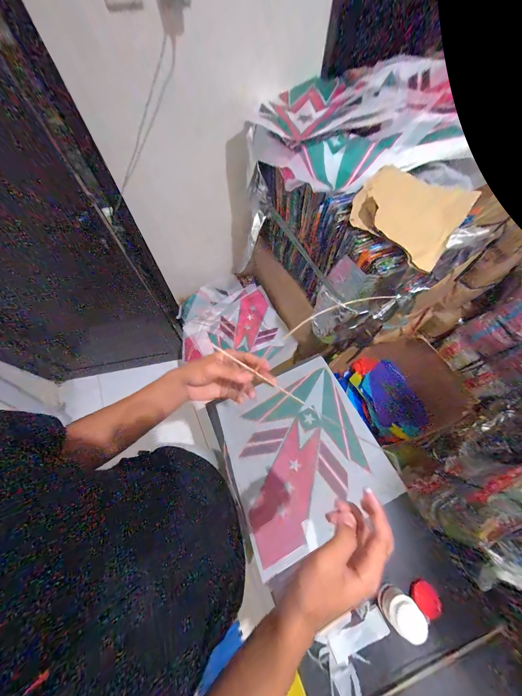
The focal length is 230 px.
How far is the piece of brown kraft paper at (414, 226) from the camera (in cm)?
55.5
